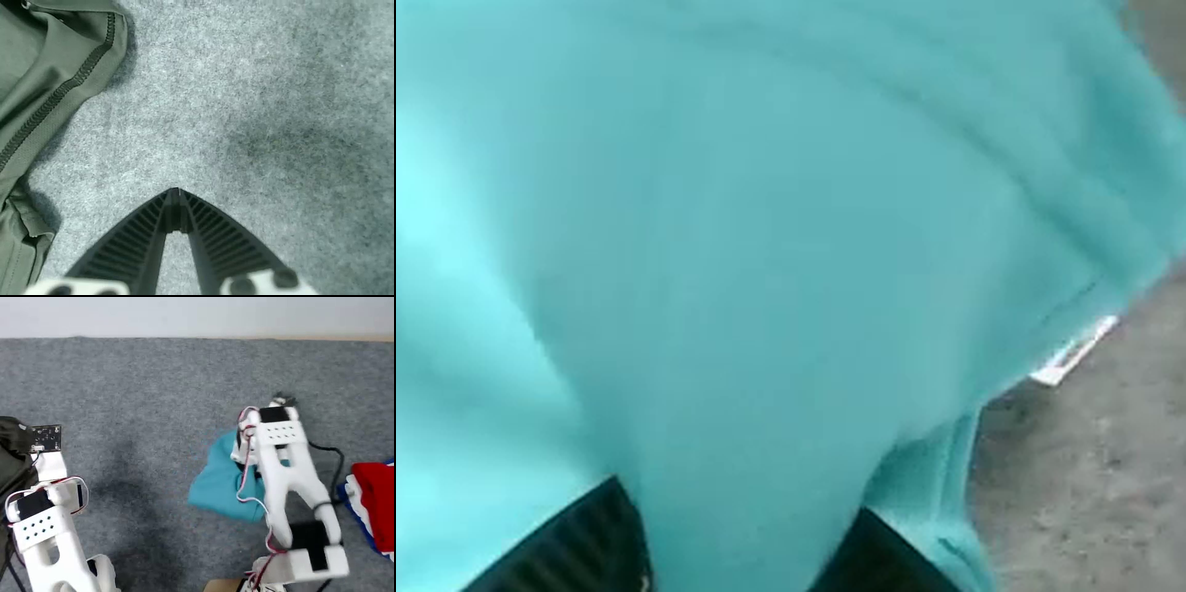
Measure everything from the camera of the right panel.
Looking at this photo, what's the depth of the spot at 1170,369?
The depth is 0.173 meters.
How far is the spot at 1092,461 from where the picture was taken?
The spot at 1092,461 sits about 0.181 meters away.
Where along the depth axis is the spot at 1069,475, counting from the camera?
Somewhere near 0.182 meters.
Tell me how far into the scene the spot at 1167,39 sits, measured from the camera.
The depth is 0.147 meters.
